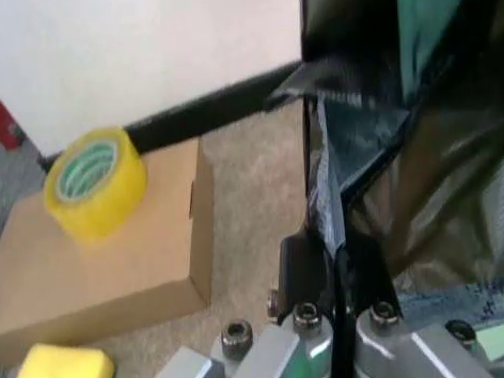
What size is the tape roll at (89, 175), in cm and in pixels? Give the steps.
Physical size: about 12.7 cm
Edge pixels: (66, 150), (128, 216)
Apparent size = sqrt((128 - 66)^2 + (216 - 150)^2) = 91 px
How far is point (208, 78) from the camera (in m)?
0.541
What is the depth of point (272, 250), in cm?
44.7
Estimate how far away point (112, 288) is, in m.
0.399
